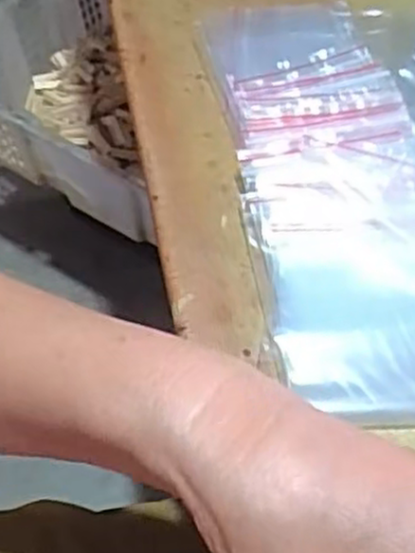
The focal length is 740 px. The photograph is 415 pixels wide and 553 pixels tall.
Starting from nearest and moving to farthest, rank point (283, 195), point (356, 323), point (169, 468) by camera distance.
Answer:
point (169, 468), point (356, 323), point (283, 195)

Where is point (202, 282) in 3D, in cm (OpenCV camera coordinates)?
(-0.2, 0.3, 33.6)

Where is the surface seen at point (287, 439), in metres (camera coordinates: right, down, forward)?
(0.023, 0.046, 0.210)

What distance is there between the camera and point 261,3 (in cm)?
43.3

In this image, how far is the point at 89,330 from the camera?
0.253 metres

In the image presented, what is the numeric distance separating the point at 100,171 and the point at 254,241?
60.9cm

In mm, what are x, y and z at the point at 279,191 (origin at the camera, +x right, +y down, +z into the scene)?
(34, -40, 349)

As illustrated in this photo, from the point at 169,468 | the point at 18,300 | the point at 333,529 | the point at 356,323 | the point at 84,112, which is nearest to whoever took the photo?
the point at 333,529

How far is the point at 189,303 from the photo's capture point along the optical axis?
0.328 metres

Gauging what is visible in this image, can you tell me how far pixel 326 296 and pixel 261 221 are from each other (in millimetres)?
49

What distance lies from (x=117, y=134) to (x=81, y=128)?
0.050 m

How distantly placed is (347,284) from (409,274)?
28 mm

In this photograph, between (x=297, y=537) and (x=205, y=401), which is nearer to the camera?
(x=297, y=537)

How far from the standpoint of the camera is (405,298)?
0.320m

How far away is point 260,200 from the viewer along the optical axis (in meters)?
0.348

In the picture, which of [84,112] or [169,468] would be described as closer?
[169,468]

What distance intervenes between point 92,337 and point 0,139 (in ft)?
2.993

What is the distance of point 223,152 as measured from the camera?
0.375m

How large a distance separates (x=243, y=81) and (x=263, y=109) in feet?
0.068

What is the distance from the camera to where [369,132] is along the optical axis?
0.366 meters

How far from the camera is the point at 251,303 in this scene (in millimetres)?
329

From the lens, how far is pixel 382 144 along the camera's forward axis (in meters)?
0.362

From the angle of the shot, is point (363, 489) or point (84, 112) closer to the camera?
point (363, 489)
